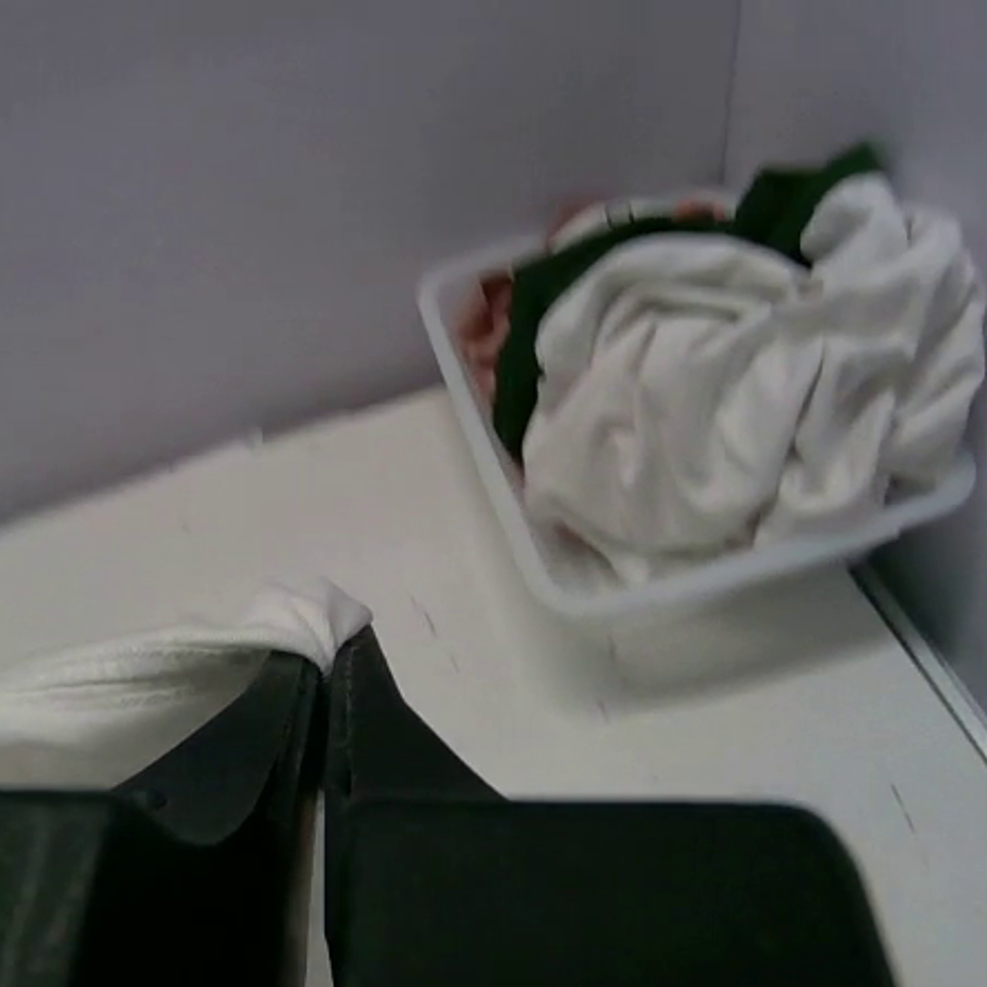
(1) The cloth at 741,394 less wide than 8 centimetres? Return a boolean.
Solution: false
